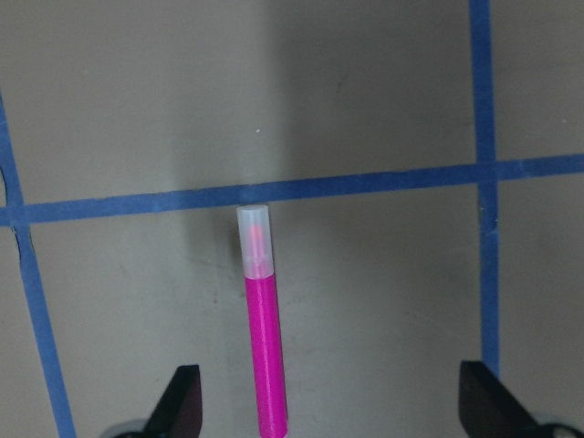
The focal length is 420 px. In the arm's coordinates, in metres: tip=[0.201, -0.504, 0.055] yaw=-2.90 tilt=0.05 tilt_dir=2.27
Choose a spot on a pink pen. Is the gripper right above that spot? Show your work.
Pink pen: pixel (265, 357)
Going straight down, the gripper lands at: (315, 306)
Offset right in the image ~ -0.028 m
Offset up in the image ~ -0.025 m
Image right, in the arm's axes = (cos(yaw), sin(yaw)) = (cos(-2.90), sin(-2.90)) = (-0.971, -0.239)
Image up, in the arm's axes = (-sin(yaw), cos(yaw)) = (0.239, -0.971)
Move = offset right * image right + offset up * image up = -0.028 * (-0.971, -0.239) + (-0.025) * (0.239, -0.971) = (0.021, 0.031) m
Goal = tip + move = (0.201, -0.504) + (0.021, 0.031) = (0.222, -0.473) m
Distance to move = sqrt(0.021**2 + 0.031**2) = 0.037 m
Lined up (within 0.02 m)? 0.037 >= 0.02, so no
